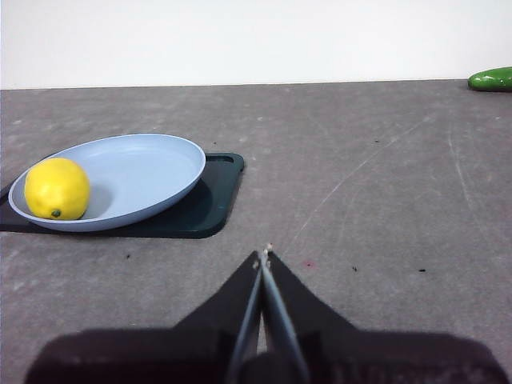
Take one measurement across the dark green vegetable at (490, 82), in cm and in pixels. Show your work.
Real span ≈ 3.6 cm
Endpoints: (490, 70), (490, 90)
Span in pixels = 90 − 70 = 20 px
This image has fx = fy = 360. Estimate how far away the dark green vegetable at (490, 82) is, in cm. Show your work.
Distance from the camera = focal length × real span ÷ span in pixels = 360 × 3.6 ÷ 20 = 64.8 cm
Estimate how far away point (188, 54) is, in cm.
74.9
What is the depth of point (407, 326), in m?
0.249
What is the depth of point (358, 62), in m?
0.725
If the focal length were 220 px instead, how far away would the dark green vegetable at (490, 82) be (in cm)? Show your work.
Distance from the camera = focal length × real span ÷ span in pixels = 220 × 3.6 ÷ 20 = 39.6 cm
